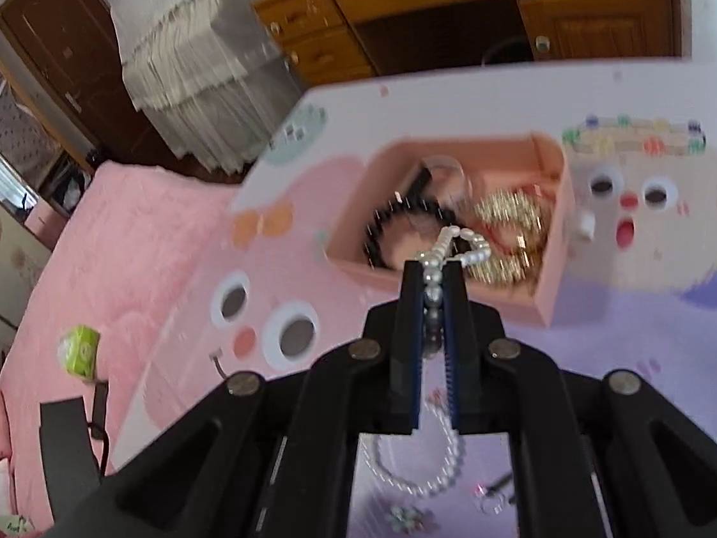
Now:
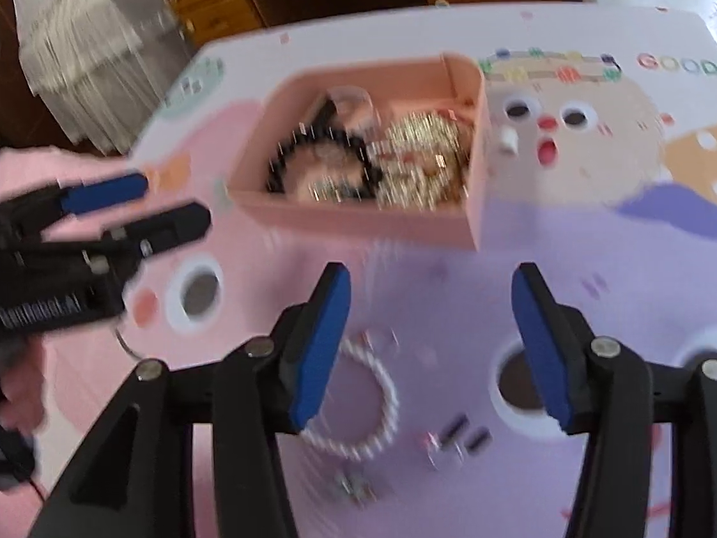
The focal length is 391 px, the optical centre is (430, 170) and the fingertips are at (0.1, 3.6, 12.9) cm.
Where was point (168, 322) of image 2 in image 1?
[264, 358]
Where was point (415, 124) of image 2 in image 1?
[502, 201]
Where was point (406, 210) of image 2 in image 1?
[489, 284]
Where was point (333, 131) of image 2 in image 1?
[427, 203]
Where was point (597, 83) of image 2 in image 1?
[681, 156]
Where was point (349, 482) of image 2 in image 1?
[403, 513]
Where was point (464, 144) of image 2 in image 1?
[545, 227]
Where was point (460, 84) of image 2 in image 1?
[546, 160]
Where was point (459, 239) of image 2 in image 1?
[531, 319]
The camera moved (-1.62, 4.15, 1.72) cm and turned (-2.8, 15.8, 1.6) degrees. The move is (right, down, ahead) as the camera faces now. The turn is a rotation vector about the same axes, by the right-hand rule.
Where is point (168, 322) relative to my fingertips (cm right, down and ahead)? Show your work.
Same point in image 1: (264, 358)
Lens distortion: large, but it has little effect on this depth
With the camera's turn undone = (264, 358) rotated by (2.8, -15.8, -1.6) degrees = (129, 372)
Shift in y = 372 - 322 = 50 px
Pixels from centre = 372 - 170 = 202 px
Depth = (focal length · move down - pixels from centre · move ahead) / shift = (391 · 4.15 - 202 · 1.72) / 50 = (1622.65 - 347.44) / 50 = 1275.21 / 50 = 25.5 cm
Right of the camera ≈ -22.0 cm
Down from the camera ≈ 12.8 cm
From the fingertips = (right, down, depth) - fingertips = (-22.0, 12.8, 25.5) - (0.1, 3.6, 12.9) = (-22.1, 9.2, 12.6) cm
If I closed now, would that point be between the fingertips? no
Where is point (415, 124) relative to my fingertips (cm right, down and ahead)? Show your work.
Same point in image 1: (502, 201)
Lens distortion: small
With the camera's turn undone = (502, 201) rotated by (2.8, -15.8, -1.6) degrees = (394, 181)
Shift in y = 181 - 124 = 57 px
Pixels from centre = 181 - 170 = 11 px
Depth = (focal length · move down - pixels from centre · move ahead) / shift = (391 · 4.15 - 11 · 1.72) / 57 = (1622.65 - 18.92) / 57 = 1603.73 / 57 = 28.1 cm
Right of the camera = (x - centre x) · depth / focal length = (415 - 430) · 28.1 / 391 = -1.1 cm
Down from the camera = (y - centre y) · depth / focal length = (124 - 170) · 28.1 / 391 = -3.3 cm
From the fingertips = (right, down, depth) - fingertips = (-1.1, -3.3, 28.1) - (0.1, 3.6, 12.9) = (-1.2, -6.9, 15.2) cm
If I closed now, would that point be between the fingertips? no
